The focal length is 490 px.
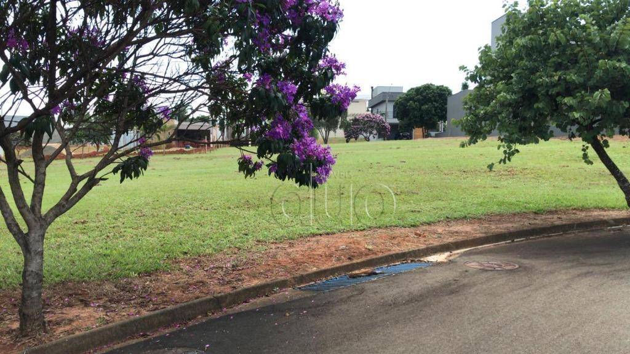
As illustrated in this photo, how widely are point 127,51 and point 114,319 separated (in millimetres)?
2859

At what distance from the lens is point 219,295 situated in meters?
5.64

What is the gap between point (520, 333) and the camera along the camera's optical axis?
14.5 feet

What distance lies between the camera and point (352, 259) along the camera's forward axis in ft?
24.2

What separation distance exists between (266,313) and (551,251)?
16.8 feet

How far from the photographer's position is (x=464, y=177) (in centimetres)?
1709

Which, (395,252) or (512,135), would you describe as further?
(512,135)

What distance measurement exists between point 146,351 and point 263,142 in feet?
7.41

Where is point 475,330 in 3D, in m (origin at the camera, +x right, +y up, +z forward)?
(1.50, -1.43, 4.53)

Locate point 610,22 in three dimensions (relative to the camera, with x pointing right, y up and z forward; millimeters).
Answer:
(5475, 2866, 9023)

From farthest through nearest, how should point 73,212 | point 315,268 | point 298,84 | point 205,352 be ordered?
point 73,212
point 315,268
point 298,84
point 205,352

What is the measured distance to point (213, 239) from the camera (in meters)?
8.48

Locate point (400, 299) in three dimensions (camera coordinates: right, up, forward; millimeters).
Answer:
(987, -1412, 5605)

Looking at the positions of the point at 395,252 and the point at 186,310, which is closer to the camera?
the point at 186,310

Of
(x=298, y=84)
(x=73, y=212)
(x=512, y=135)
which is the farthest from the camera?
(x=73, y=212)

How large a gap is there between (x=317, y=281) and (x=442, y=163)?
1598cm

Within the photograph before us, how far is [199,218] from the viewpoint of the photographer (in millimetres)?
10328

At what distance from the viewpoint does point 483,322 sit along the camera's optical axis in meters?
4.75

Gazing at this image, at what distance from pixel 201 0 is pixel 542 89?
656 centimetres

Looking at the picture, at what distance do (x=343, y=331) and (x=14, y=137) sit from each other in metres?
4.06

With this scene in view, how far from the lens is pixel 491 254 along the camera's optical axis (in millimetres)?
7918

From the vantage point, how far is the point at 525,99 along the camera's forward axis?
9438mm

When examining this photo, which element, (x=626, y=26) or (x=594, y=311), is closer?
(x=594, y=311)
